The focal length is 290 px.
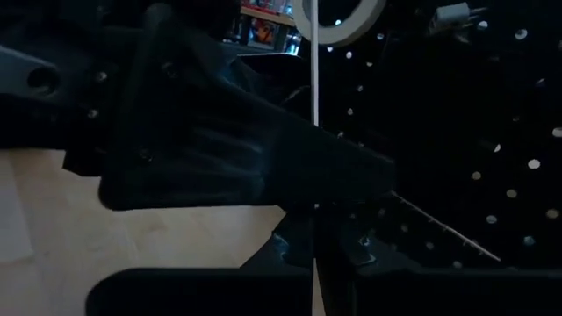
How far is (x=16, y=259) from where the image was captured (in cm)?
28.2

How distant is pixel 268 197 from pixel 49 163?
475 mm

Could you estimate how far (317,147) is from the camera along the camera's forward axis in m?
0.09

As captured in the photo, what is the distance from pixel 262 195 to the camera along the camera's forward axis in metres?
0.09

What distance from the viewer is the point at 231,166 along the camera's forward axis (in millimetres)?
89

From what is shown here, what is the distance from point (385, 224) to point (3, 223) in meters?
0.44

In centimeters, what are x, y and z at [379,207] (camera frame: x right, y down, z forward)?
(12.3, 6.1, 36.5)

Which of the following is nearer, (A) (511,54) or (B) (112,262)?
(A) (511,54)

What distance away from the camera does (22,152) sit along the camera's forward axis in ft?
1.40

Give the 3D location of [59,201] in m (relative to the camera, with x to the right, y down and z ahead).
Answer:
(-0.287, 0.053, 0.361)

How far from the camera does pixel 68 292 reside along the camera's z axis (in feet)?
0.88

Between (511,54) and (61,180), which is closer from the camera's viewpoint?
(511,54)

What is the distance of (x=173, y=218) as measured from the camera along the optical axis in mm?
389

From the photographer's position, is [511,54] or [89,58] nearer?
[89,58]

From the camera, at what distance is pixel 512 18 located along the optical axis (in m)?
0.25

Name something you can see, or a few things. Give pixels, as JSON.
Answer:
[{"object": "thin upright rod", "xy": [313, 104]}]

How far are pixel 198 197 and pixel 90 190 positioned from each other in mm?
392
